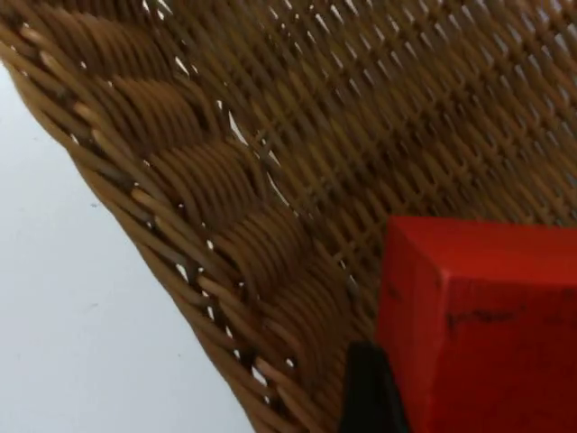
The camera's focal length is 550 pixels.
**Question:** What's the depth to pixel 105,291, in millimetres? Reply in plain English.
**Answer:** In this image, the depth of pixel 105,291 is roughly 264 mm.

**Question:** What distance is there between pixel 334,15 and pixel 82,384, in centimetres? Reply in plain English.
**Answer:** Straight-line distance, pixel 334,15 to pixel 82,384: 19.9 cm.

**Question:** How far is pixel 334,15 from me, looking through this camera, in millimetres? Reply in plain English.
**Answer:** Seen from the camera, pixel 334,15 lies at a depth of 186 mm.

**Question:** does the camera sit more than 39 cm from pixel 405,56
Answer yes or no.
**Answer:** No.

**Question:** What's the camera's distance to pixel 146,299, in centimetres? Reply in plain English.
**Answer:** The depth of pixel 146,299 is 26.1 cm.

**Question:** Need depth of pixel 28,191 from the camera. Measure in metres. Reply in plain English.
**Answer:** Along the camera's viewing axis, pixel 28,191 is 0.267 m out.

